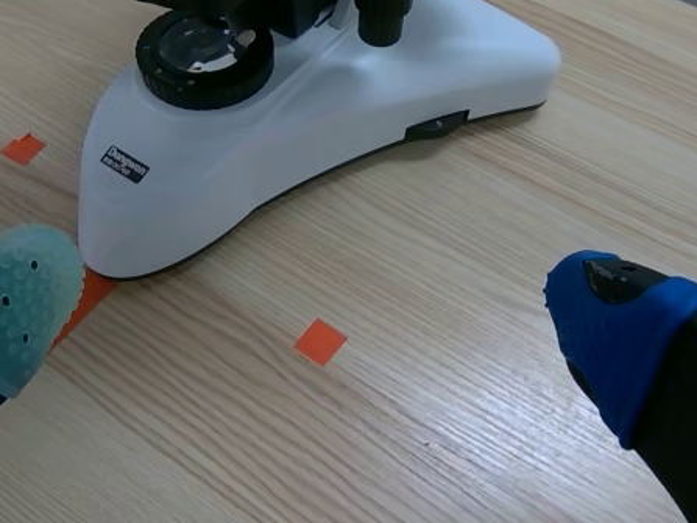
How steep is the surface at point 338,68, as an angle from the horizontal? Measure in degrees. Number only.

29

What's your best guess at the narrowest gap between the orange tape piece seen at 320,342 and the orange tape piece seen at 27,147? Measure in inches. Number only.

7.7

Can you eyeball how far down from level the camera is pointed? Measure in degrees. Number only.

59

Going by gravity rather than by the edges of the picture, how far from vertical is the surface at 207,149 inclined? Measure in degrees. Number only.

59

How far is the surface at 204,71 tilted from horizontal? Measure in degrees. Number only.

5

